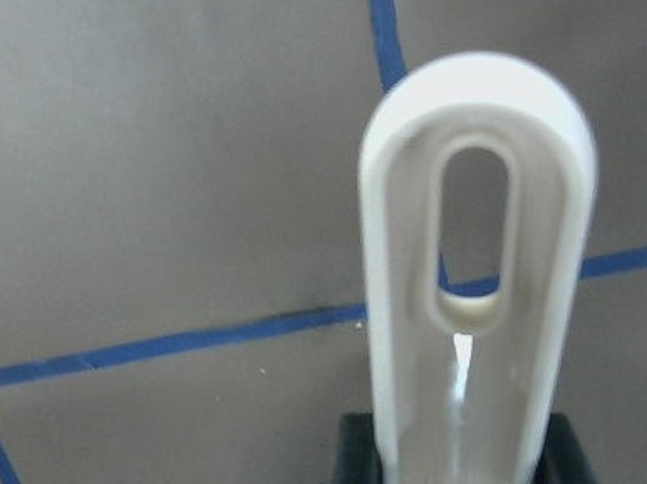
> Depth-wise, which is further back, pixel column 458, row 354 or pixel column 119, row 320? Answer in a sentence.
As for pixel column 458, row 354 and pixel column 119, row 320, the farther away is pixel column 119, row 320.
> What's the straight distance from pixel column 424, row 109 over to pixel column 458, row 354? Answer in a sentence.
From pixel column 424, row 109 to pixel column 458, row 354 it is 58 millimeters.
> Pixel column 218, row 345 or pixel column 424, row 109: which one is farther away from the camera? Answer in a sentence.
Measured from the camera, the farther of pixel column 218, row 345 and pixel column 424, row 109 is pixel column 218, row 345.
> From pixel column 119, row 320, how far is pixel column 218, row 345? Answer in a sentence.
Measured in 3D, the distance from pixel column 119, row 320 to pixel column 218, row 345 is 45 millimeters.
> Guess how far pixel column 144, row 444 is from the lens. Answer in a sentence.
The z-distance from the camera to pixel column 144, row 444 is 376 millimeters.
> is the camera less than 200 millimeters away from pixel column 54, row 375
no
